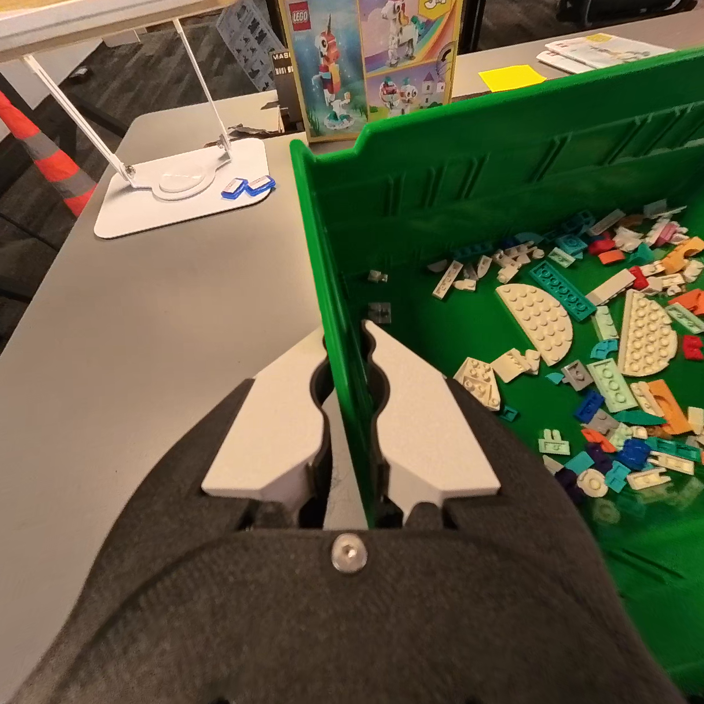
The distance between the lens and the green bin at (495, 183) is 7 in.
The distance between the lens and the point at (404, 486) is 3 in.
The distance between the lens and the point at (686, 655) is 4 in.
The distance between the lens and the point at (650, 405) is 7 in.
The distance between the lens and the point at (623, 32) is 19 in.
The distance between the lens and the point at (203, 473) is 3 in.
